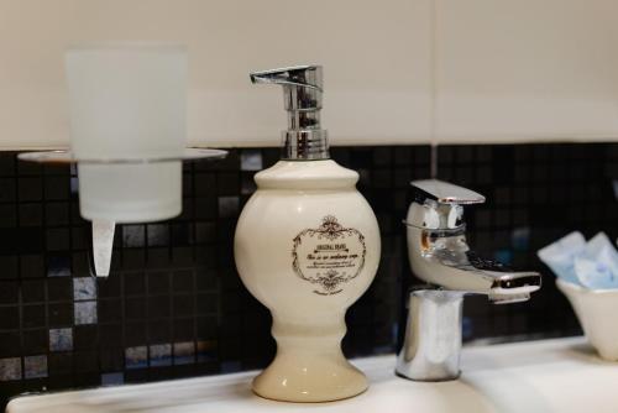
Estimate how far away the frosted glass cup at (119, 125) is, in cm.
53.8
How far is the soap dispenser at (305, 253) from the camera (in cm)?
63.1
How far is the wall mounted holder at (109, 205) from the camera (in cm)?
54.2
